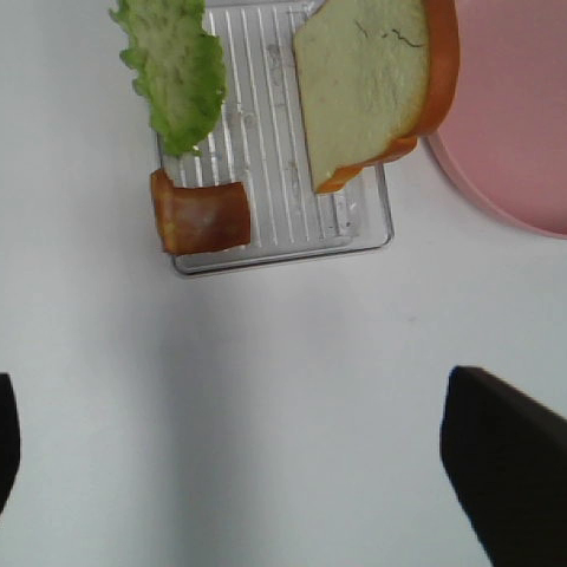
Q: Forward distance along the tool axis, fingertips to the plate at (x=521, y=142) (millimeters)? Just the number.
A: 312
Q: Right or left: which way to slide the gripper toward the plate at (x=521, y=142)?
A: right
